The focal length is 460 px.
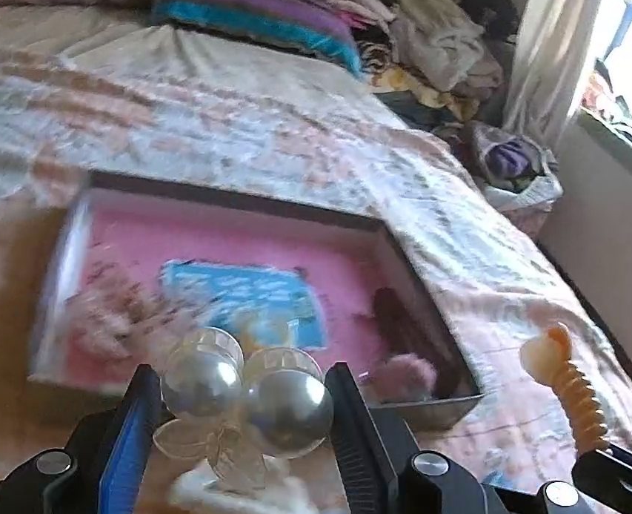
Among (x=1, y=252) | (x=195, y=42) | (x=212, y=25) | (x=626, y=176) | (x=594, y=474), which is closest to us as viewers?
(x=594, y=474)

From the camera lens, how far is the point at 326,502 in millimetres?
246

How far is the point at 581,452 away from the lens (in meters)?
0.160

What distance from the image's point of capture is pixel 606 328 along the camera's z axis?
1.590 metres

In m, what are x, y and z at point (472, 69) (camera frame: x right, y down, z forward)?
(0.679, -0.775, 1.728)

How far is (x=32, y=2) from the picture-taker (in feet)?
2.962

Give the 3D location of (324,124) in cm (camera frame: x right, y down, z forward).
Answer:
(1.8, -22.4, 75.7)

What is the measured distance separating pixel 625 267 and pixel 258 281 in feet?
5.669

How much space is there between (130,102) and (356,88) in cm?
66.3

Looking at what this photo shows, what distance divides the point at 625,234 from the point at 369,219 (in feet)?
5.210

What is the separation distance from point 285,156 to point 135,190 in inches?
10.57

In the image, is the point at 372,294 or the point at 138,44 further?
the point at 138,44

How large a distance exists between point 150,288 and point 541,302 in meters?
0.453

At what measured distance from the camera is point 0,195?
33.0 centimetres

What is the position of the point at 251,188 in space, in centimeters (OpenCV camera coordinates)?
(-7.0, -7.6, 49.9)

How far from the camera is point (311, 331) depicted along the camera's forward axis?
0.348 metres

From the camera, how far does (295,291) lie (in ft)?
1.245

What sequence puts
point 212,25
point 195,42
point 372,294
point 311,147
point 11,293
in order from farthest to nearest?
point 212,25
point 195,42
point 311,147
point 372,294
point 11,293

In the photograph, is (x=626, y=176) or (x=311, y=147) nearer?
(x=311, y=147)

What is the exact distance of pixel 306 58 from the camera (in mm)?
1185

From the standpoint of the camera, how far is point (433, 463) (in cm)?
7.8

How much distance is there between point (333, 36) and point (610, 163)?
4.020 ft

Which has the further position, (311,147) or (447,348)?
(311,147)
